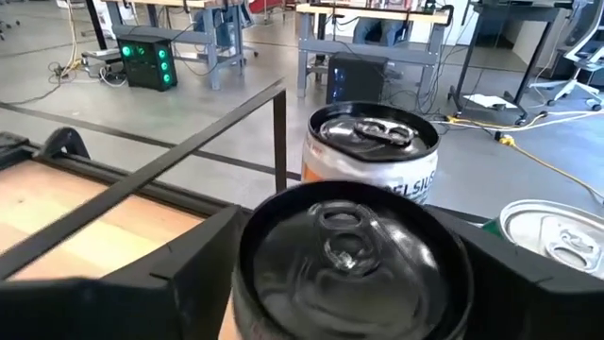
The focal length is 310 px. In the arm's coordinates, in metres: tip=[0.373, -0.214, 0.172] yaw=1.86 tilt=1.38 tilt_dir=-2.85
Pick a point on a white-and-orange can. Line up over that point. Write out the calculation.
White-and-orange can: pixel (372, 155)
Going straight down, the gripper lands at: (333, 223)
Offset right in the image ≈ 0.015 m
Offset up in the image ≈ 0.019 m
Image right, in the arm's axes = (cos(yaw), sin(yaw)) = (cos(1.86), sin(1.86)) = (-0.285, 0.958)
Image up, in the arm's axes = (-sin(yaw), cos(yaw)) = (-0.958, -0.285)
Move = offset right · image right + offset up · image up = 0.015 · (-0.285, 0.958) + 0.019 · (-0.958, -0.285) = (-0.022, 0.009) m
Target = tip + move = (0.373, -0.214) + (-0.022, 0.009) = (0.351, -0.205) m
Distance to move = √((-0.022)² + 0.009²) = 0.024 m
Lined up to begin with (within 0.02 m)? 0.024 ≥ 0.02, so no
